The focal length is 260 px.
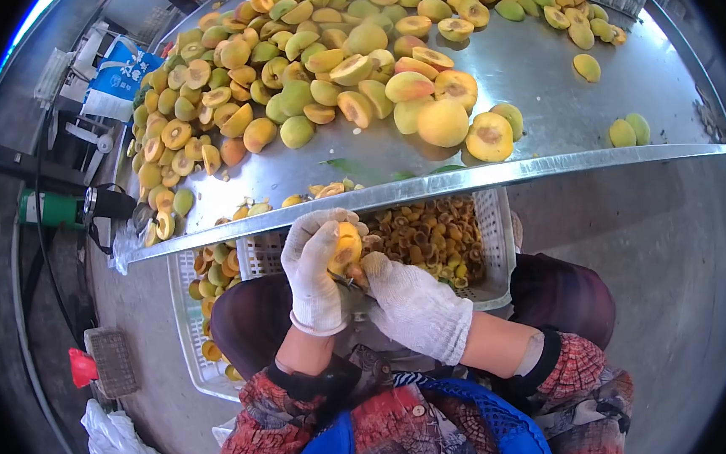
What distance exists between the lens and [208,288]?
66.7 centimetres

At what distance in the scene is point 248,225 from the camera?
0.35 metres

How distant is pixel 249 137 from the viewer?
1.320 ft

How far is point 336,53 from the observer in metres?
0.33

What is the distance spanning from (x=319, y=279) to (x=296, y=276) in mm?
22

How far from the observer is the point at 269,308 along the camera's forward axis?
37.6 centimetres

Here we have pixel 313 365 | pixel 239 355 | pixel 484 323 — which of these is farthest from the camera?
pixel 239 355

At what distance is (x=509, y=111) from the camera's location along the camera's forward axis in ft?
0.97

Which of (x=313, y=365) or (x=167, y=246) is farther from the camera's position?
(x=167, y=246)

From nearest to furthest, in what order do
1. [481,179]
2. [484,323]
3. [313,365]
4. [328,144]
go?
1. [484,323]
2. [313,365]
3. [481,179]
4. [328,144]

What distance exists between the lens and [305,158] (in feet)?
1.30

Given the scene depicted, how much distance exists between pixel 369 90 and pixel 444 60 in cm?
14.1

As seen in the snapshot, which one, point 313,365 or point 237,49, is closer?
point 313,365

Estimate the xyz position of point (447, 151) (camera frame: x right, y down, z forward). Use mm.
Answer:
(120, -107, 339)

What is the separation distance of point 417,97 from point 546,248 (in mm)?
619

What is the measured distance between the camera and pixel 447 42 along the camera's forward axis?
361mm

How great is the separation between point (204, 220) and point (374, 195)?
36.0 centimetres

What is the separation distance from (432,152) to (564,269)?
0.27m

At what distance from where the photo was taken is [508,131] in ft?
0.93

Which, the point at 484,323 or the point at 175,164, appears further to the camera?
the point at 175,164

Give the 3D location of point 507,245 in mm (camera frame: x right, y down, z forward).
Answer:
(257, 32, 409)

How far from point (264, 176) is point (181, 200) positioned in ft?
0.74

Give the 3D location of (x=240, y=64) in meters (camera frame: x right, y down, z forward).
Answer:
(-0.226, -0.301, 0.369)
